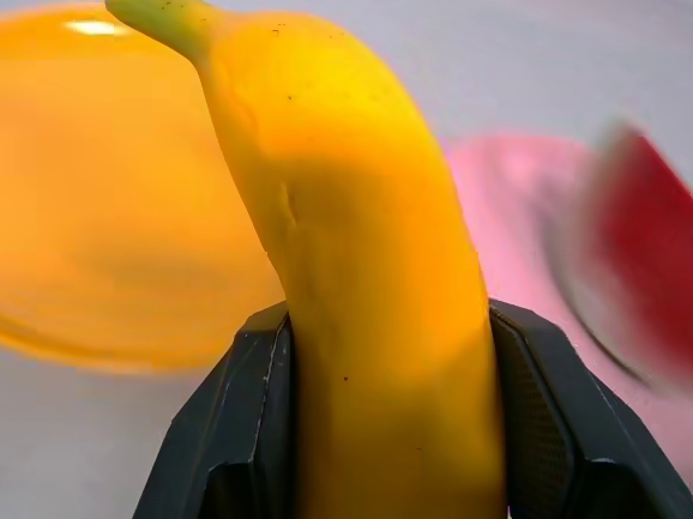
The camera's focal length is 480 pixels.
Give a pixel on the banana, and its distance along the optical axis in millimeters.
(356, 246), 75 millimetres
Depth reading at point (606, 317)? Give it in millimeters.
It's roughly 218 millimetres from the lens.
Would you say point (588, 414) is behind point (576, 323), depth-wise, from the camera's view? Return a boolean.
False
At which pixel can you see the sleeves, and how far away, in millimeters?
The camera can't see the sleeves from here.
